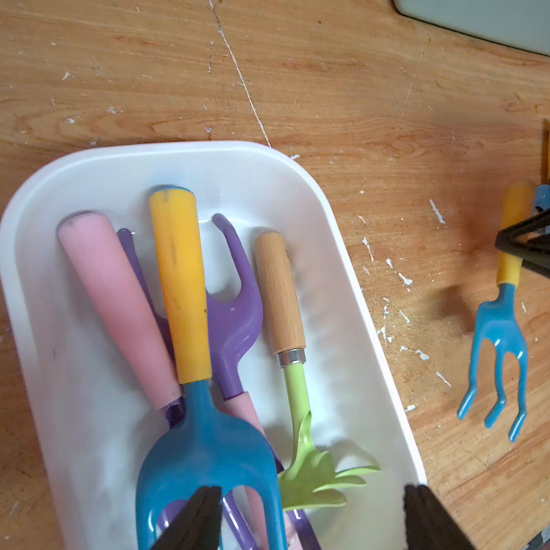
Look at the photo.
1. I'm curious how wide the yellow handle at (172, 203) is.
2.2 cm
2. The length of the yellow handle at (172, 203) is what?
10.0 cm
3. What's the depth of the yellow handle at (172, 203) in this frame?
19.3 cm
